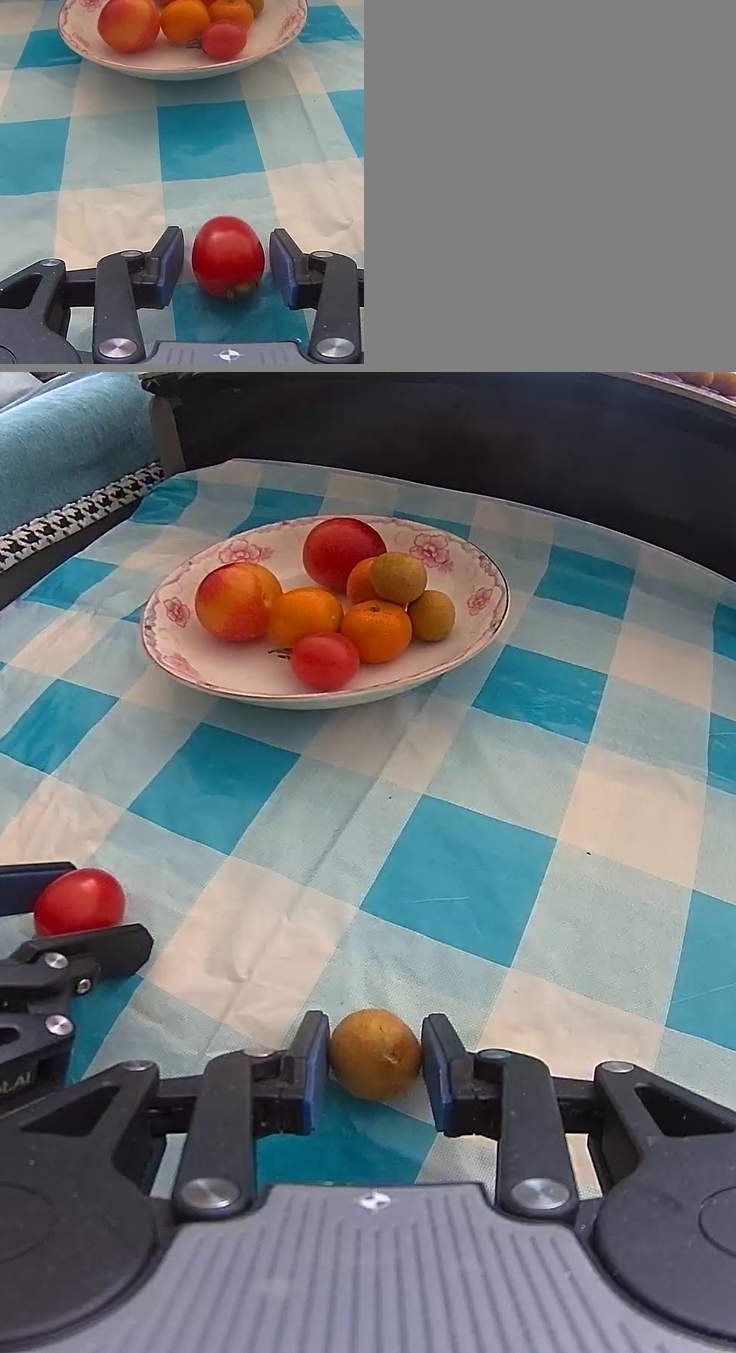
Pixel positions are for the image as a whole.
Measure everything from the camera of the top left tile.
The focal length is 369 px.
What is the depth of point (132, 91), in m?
0.239
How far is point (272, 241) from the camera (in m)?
0.140
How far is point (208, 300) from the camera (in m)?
0.155
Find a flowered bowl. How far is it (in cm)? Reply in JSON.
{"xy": [292, 18], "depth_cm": 25.6}
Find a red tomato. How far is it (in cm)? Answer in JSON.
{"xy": [228, 256], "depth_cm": 13.5}
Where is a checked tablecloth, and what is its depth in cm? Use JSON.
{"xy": [279, 126], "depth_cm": 22.3}
